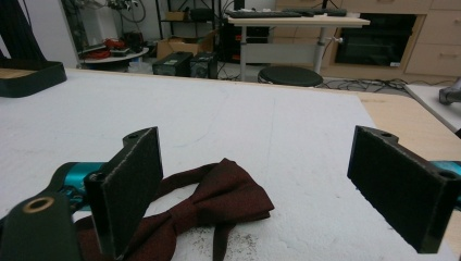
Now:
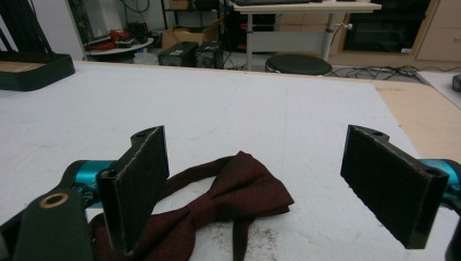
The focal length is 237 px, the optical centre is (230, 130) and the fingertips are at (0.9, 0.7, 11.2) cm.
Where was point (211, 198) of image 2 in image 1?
[193, 203]
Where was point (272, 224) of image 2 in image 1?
[253, 229]
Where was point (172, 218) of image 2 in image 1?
[153, 222]
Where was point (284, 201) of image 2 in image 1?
[264, 207]
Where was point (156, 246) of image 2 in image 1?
[136, 250]
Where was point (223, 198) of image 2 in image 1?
[205, 203]
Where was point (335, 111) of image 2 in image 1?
[320, 121]
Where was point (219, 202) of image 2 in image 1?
[200, 208]
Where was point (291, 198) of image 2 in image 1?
[272, 204]
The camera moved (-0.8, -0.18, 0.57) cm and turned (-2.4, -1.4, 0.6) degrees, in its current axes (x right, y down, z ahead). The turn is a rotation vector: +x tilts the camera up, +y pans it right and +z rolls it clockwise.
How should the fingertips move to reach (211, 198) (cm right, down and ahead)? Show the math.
Same point in image 1: (193, 203)
Lens distortion: small
Without the rotation = (193, 203) rotated by (2.4, 1.4, -0.6) degrees = (200, 192)
Disparity in x = 200 - 211 = -11 px
Pixels from centre = 200 - 230 = -30 px
Depth = (focal length · move right - pixels from centre · move ahead) / disparity = (237 · (-0.8) - (-30) · 0.57) / (-11) = (-189.6 - (-17.1)) / (-11) = -172.5 / (-11) = 15.7 cm
Right of the camera = (x - centre x) · depth / focal length = (211 - 230) · 15.7 / 237 = -1.3 cm
Down from the camera = (y - centre y) · depth / focal length = (198 - 130) · 15.7 / 237 = 4.5 cm
Offset = (right, down, depth) - fingertips = (-1.3, 4.5, 15.7) - (0.9, 0.7, 11.2) = (-2.2, 3.8, 4.5) cm
Is that point where the fingertips would close? no
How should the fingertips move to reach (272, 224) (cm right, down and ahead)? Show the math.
Same point in image 1: (253, 229)
Lens distortion: small
Without the rotation = (253, 229) rotated by (2.4, 1.4, -0.6) degrees = (259, 218)
Disparity in x = 259 - 272 = -13 px
Pixels from centre = 259 - 230 = 29 px
Depth = (focal length · move right - pixels from centre · move ahead) / disparity = (237 · (-0.8) - 29 · 0.57) / (-13) = (-189.6 - 16.53) / (-13) = -206.13 / (-13) = 15.9 cm
Right of the camera = (x - centre x) · depth / focal length = (272 - 230) · 15.9 / 237 = 2.8 cm
Down from the camera = (y - centre y) · depth / focal length = (224 - 130) · 15.9 / 237 = 6.3 cm
Offset = (right, down, depth) - fingertips = (2.8, 6.3, 15.9) - (0.9, 0.7, 11.2) = (1.9, 5.6, 4.7) cm
Is that point where the fingertips would close? no
